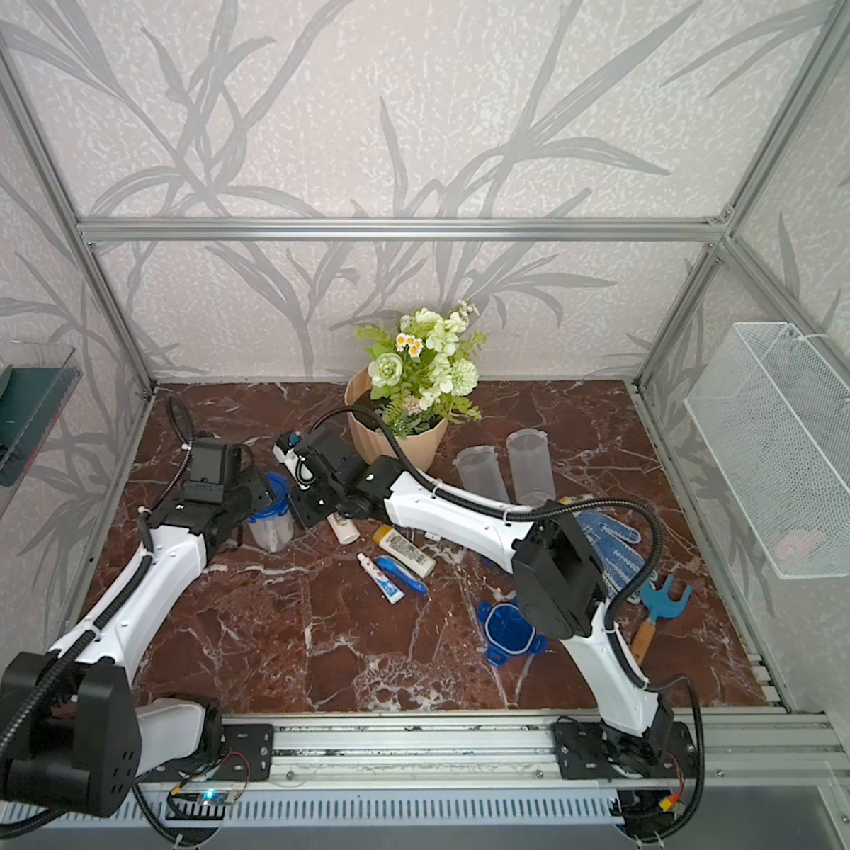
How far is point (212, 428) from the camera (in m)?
1.15
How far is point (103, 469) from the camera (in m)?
1.10
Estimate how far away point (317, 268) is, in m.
1.05
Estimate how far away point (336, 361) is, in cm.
123.5
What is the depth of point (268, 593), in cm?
90.9
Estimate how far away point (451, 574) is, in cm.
92.7
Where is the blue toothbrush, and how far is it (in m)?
(386, 564), 0.927 m
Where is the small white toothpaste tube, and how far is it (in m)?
(393, 594), 0.899 m
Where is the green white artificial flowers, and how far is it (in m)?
(421, 376), 0.860 m
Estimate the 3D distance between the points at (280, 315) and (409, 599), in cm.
64.5
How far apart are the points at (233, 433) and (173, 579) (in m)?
0.63
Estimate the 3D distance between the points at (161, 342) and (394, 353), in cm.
61.1
